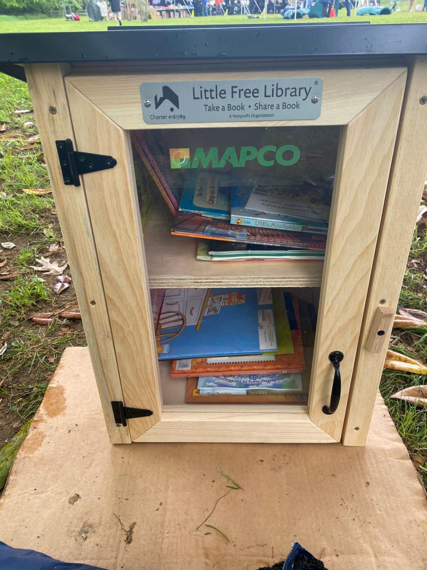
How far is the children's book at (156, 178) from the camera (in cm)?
72.1
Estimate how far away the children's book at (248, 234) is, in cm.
79.0
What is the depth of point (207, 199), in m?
0.797
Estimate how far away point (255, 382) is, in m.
0.959
